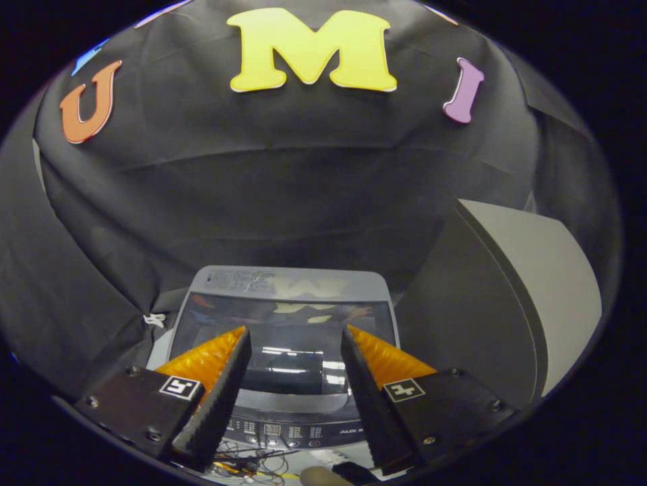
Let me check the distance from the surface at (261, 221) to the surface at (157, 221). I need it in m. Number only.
0.350
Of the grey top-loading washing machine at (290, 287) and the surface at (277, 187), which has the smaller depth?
grey top-loading washing machine at (290, 287)
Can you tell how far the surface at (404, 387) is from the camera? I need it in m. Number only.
0.066
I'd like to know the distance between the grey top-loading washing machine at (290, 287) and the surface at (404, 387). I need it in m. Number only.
0.283
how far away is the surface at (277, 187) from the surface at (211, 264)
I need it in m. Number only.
0.435
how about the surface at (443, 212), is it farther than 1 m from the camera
no
